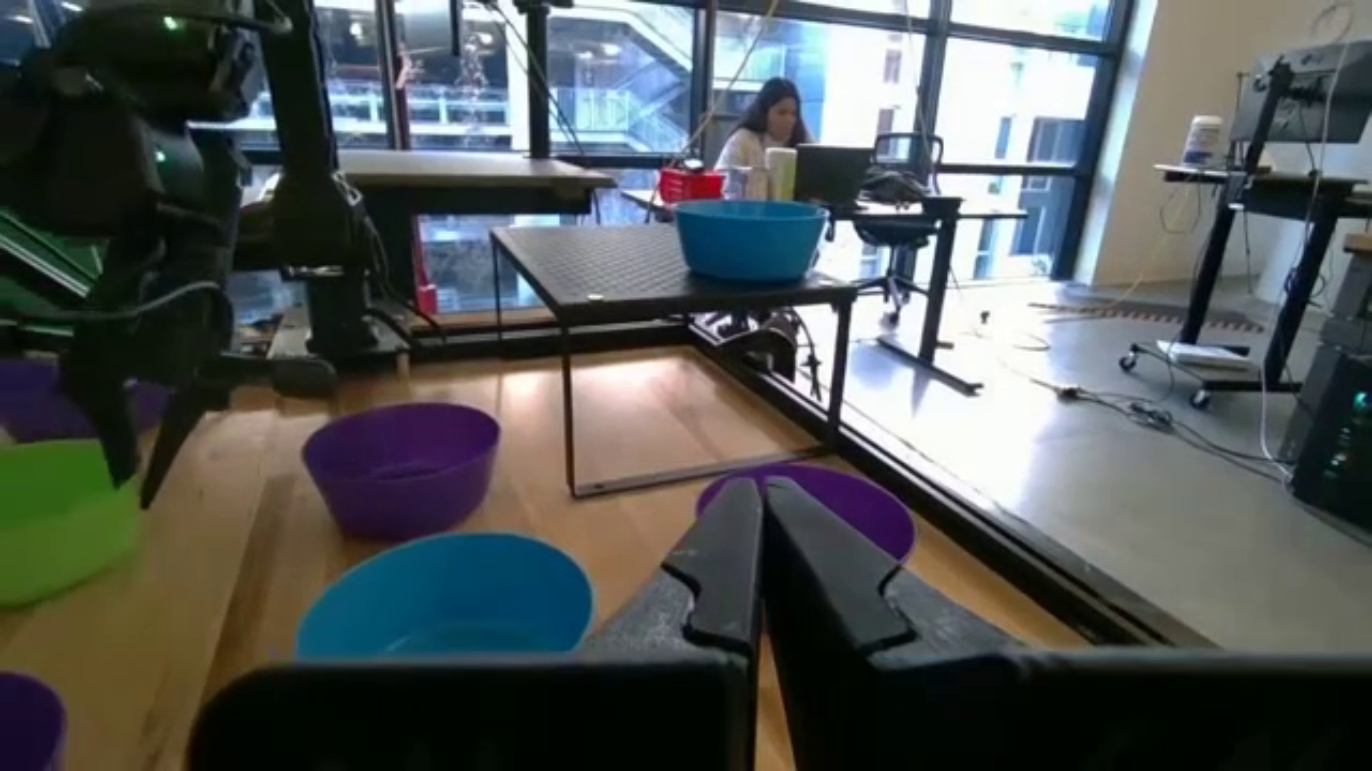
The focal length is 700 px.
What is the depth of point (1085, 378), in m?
3.20
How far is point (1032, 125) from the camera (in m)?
4.32
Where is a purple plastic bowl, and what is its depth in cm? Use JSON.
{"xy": [397, 459], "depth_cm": 49.4}
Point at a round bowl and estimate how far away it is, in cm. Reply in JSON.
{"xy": [468, 592], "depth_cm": 34.3}
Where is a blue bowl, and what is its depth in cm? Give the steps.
Pixel: (751, 238)
Edge pixels: (680, 240), (817, 240)
Apparent span = 817 - 680 = 137 px
Actual span ≈ 9.9 cm
Distance = focal length · actual span / apparent span = 700 · 9.9 / 137 = 50.6 cm
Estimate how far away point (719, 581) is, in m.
0.07
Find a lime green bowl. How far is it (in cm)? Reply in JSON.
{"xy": [69, 517], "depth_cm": 35.5}
